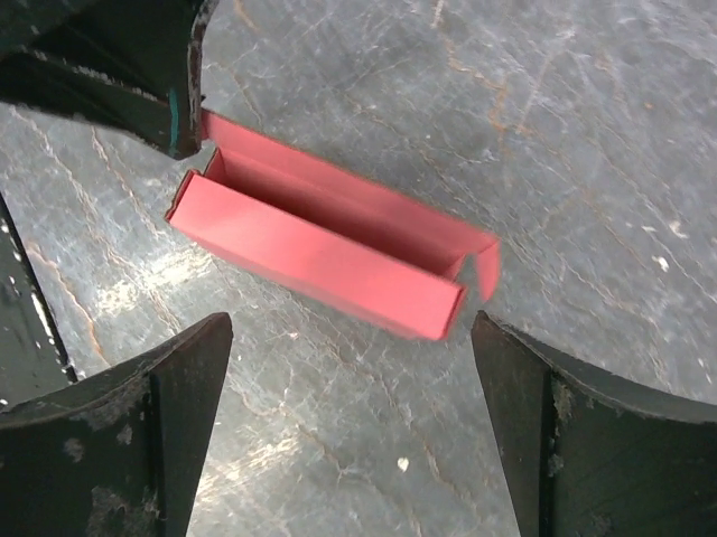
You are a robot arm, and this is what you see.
Question: Going by depth from the camera, is the spot at pixel (28, 236) the nearer one relative to the spot at pixel (347, 195)?
Answer: no

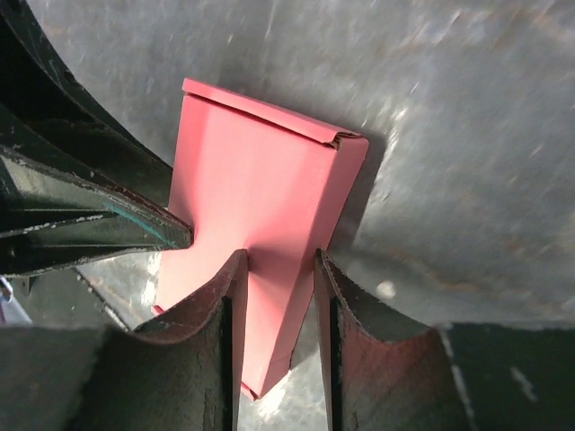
Question: Going by depth from the camera, is the spot at pixel (275, 365) the nearer one relative to the spot at pixel (403, 130)?
Answer: no

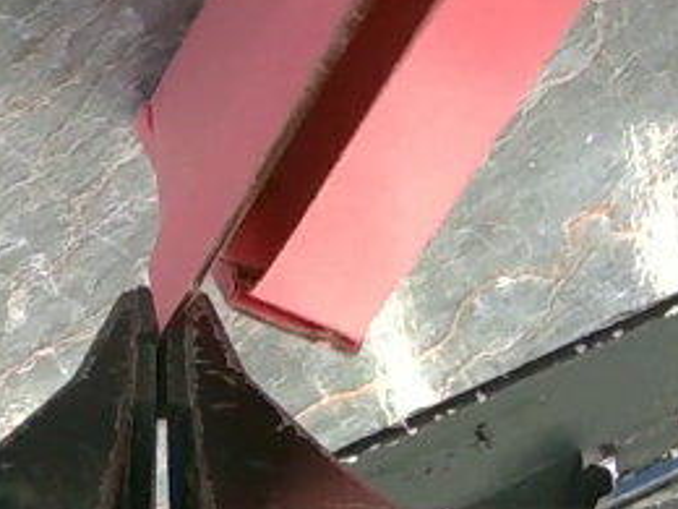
Question: Going by depth from the camera, is the spot at pixel (337, 392) the nearer one relative to the spot at pixel (155, 82)?
Answer: no

